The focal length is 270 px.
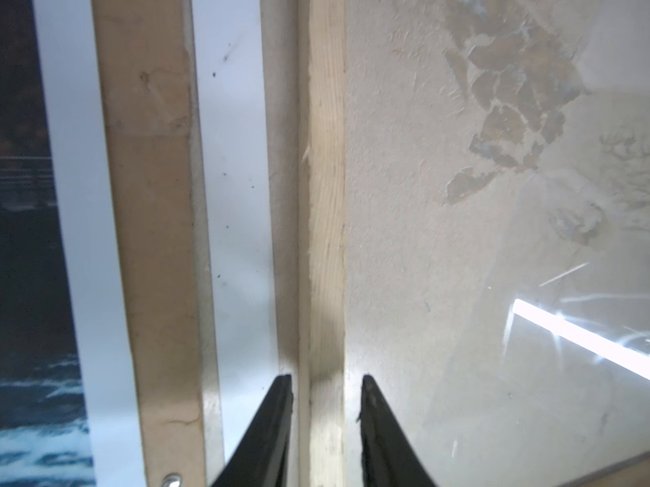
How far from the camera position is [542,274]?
16.2cm

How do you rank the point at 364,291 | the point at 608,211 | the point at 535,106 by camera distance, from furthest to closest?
the point at 608,211 → the point at 535,106 → the point at 364,291

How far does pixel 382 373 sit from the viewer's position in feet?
0.446

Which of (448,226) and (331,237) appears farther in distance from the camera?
(448,226)

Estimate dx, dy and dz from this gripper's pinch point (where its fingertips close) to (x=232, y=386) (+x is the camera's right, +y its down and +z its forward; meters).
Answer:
(-0.038, 0.007, 0.020)

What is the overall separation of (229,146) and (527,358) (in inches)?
7.70

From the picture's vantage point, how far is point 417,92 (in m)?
0.130

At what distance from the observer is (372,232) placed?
0.423ft

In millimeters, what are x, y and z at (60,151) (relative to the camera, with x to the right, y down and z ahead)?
(-89, -29, 91)

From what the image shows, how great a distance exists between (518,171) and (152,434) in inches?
8.25

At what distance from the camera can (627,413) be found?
7.61 inches

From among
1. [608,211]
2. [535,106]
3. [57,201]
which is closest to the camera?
[57,201]

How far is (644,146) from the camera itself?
0.180 m

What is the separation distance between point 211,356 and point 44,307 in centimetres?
5.7

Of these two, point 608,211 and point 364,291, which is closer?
point 364,291

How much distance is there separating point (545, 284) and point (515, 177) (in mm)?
64

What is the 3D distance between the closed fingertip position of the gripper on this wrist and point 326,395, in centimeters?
1.3

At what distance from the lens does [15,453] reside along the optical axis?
0.310 feet

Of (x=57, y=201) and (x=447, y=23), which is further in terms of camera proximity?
(x=447, y=23)

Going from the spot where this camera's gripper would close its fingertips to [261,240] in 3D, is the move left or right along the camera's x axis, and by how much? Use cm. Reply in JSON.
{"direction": "left", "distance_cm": 2.6}

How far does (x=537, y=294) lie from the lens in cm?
16.2

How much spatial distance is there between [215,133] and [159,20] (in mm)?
40

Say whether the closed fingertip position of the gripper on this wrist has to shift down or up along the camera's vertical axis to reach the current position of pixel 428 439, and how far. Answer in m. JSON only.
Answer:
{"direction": "down", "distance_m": 0.049}

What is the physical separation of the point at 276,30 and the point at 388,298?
121 millimetres

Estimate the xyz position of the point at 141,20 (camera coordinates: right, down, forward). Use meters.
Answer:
(-0.065, -0.075, 0.095)

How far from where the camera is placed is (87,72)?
0.300ft

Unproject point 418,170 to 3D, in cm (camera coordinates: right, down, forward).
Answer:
(4.6, -3.4, 13.3)
